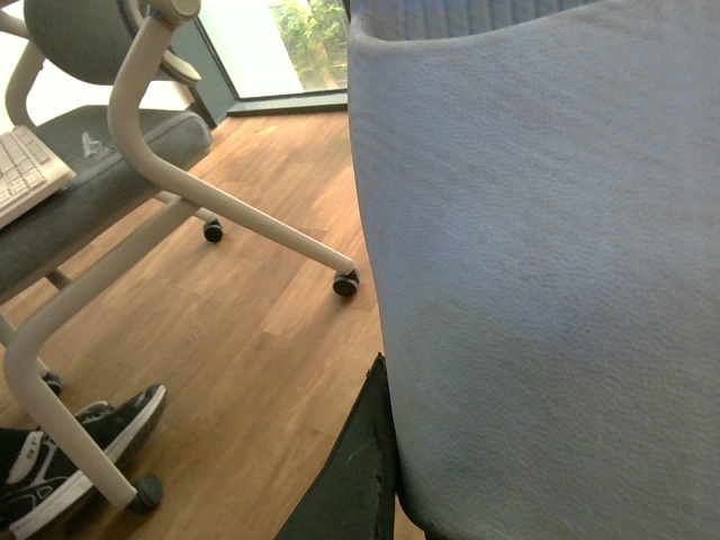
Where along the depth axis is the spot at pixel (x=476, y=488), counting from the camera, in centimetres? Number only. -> 6.4
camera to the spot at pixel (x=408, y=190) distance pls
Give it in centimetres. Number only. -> 6.7
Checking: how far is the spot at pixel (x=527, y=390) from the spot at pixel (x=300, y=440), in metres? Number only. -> 0.710
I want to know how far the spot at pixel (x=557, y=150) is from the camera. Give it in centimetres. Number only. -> 6.0
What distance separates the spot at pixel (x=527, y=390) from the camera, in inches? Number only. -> 2.4
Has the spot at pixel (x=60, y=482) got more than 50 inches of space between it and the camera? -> No
